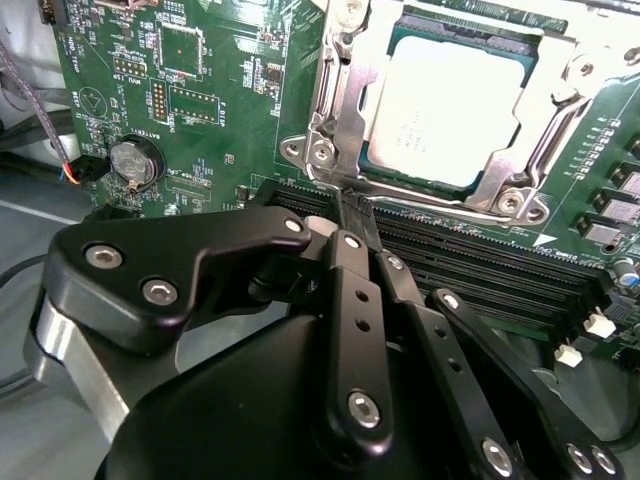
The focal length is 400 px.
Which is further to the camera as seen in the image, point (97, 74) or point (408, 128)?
point (97, 74)

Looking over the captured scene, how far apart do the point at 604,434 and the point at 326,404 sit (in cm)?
15.3

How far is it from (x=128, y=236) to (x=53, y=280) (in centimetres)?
1.6

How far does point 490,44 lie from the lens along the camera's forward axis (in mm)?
114

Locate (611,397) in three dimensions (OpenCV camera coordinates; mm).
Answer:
(126, 69, 169)

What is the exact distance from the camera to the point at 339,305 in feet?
0.28

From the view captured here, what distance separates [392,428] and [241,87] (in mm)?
123

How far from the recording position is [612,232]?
137mm

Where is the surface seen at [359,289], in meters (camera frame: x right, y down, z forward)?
(0.010, 0.012, 0.096)

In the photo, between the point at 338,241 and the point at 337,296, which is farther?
the point at 338,241

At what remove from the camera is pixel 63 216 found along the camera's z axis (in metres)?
0.20

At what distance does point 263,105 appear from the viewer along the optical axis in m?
0.14

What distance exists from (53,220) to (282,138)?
12.8cm

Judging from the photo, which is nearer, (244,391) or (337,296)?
(244,391)

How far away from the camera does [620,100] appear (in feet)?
0.39

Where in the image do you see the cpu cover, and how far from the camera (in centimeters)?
(331,99), 13.2 centimeters

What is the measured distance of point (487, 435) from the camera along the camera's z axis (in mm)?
69

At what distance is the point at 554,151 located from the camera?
0.415 ft
